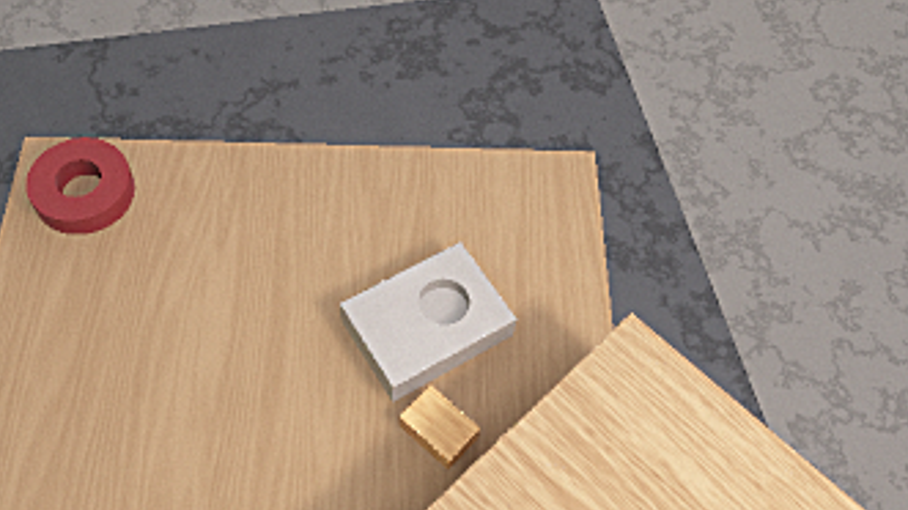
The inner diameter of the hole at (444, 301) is 3.4 centimeters.
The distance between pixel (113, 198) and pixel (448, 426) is 28.4 centimeters.
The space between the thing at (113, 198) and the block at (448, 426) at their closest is 25.2 centimeters.
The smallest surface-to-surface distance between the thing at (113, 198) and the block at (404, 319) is 17.8 centimeters.
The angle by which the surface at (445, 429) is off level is 0°.
